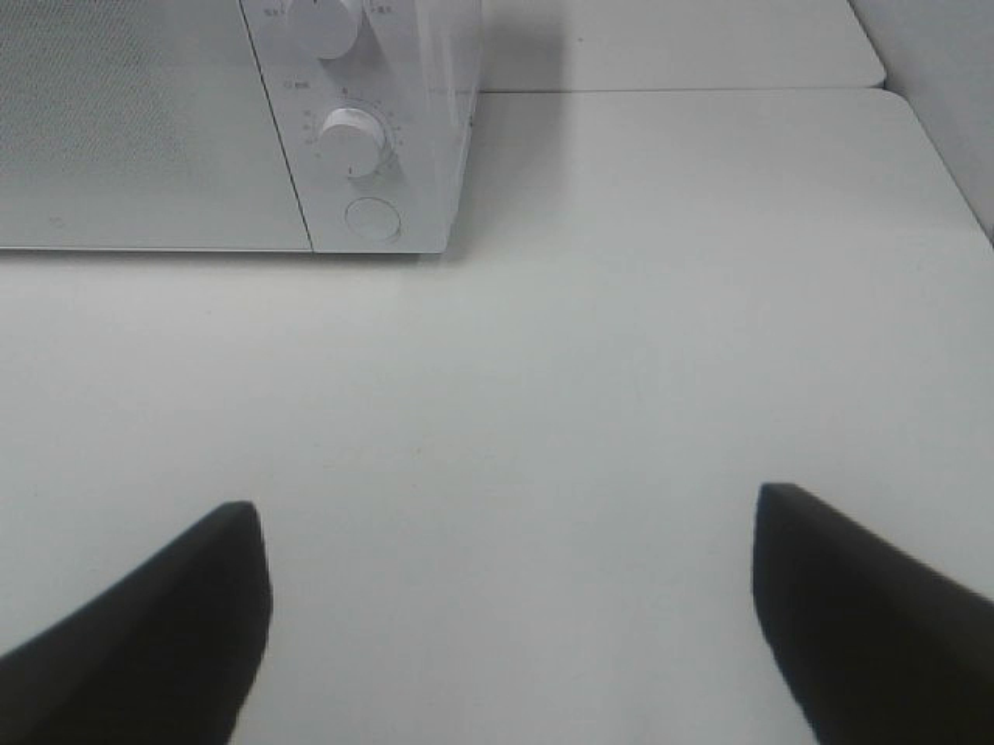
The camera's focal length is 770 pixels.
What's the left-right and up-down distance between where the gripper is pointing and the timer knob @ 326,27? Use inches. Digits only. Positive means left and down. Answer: (3.4, -3.4)
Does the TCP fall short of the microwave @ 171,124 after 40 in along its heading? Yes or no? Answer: no
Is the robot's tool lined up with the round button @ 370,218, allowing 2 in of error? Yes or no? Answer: no
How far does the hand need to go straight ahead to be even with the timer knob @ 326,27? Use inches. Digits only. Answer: 13.3
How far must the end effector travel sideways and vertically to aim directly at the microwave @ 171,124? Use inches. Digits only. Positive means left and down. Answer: (7.6, -1.3)
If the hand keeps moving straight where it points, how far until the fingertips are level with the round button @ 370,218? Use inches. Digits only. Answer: 16.2
